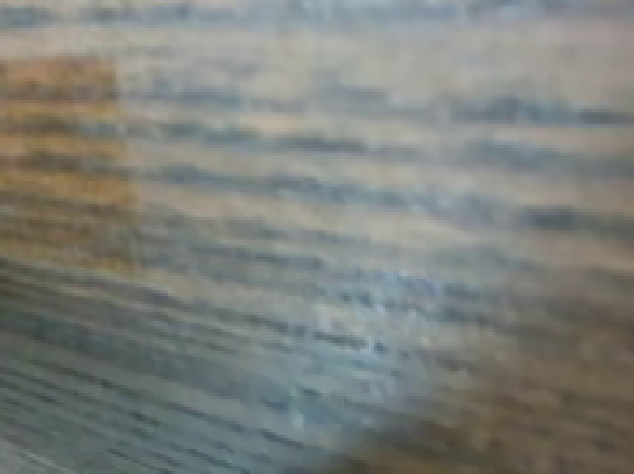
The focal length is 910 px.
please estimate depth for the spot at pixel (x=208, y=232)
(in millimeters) Roughly 66 millimeters.
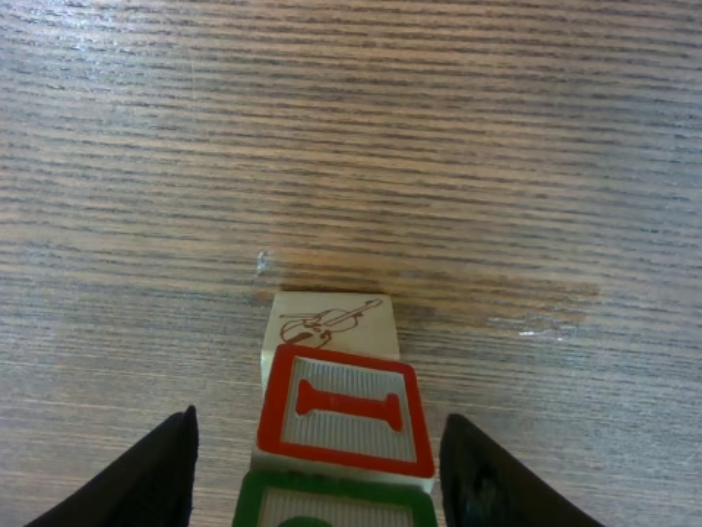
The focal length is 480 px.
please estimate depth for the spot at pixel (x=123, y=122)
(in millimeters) Roughly 109 millimeters.
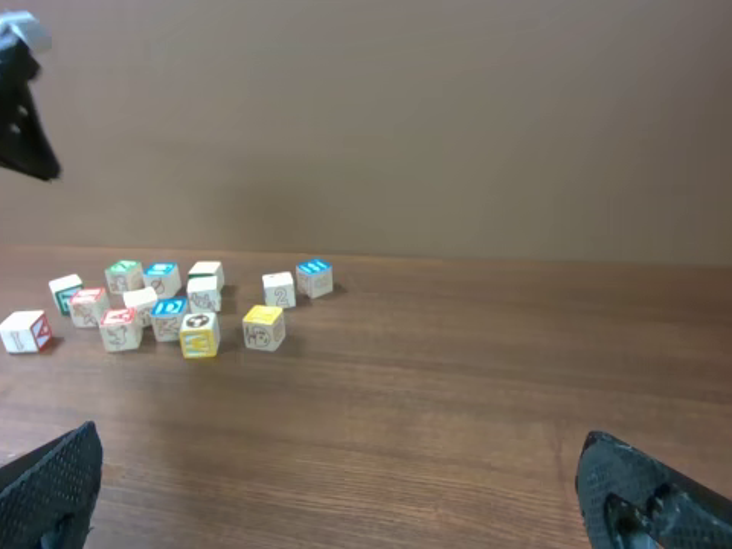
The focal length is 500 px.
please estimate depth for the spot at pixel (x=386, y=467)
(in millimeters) Roughly 328 millimeters.
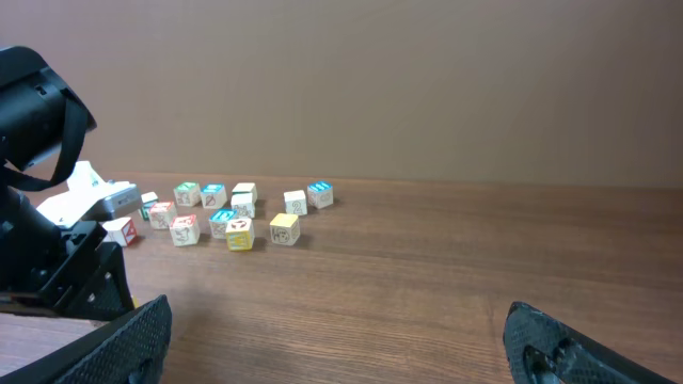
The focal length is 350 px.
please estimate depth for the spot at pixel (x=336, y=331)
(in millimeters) Roughly 323 millimeters.
